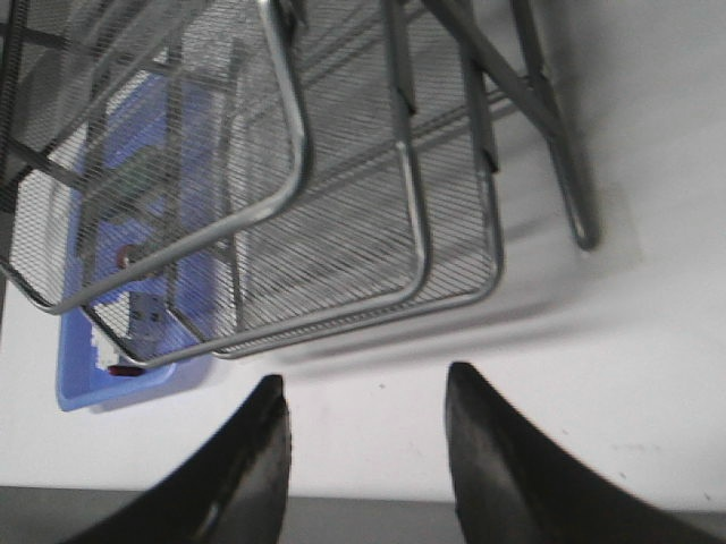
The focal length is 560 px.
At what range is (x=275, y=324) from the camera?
27.0cm

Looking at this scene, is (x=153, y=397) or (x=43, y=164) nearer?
(x=43, y=164)

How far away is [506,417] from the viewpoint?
0.088 metres

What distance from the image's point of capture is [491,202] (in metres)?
0.244

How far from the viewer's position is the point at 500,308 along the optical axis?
0.305m

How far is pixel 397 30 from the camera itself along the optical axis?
20.7 centimetres

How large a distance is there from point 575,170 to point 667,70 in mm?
62

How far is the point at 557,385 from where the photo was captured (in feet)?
0.905

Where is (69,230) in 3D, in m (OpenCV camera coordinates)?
(-0.166, -0.016, 0.323)

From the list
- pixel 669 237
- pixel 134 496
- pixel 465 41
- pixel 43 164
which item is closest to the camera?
pixel 465 41

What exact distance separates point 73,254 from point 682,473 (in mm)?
318

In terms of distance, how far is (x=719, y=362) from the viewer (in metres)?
0.233

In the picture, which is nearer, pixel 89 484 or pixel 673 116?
pixel 673 116

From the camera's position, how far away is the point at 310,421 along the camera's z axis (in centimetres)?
38.8

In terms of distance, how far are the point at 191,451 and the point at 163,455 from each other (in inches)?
1.63

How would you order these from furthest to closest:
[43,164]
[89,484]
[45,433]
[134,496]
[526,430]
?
[45,433]
[89,484]
[134,496]
[43,164]
[526,430]

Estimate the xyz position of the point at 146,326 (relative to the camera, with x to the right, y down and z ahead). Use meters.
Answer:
(-0.143, 0.046, 0.378)

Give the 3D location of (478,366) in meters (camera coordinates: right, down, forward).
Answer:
(0.065, 0.059, 0.308)

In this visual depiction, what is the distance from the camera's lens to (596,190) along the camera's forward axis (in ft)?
0.926

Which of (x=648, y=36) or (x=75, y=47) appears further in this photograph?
(x=75, y=47)

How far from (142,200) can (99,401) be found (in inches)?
13.59

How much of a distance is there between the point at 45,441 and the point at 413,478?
1.709 ft

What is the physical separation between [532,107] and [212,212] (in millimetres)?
159
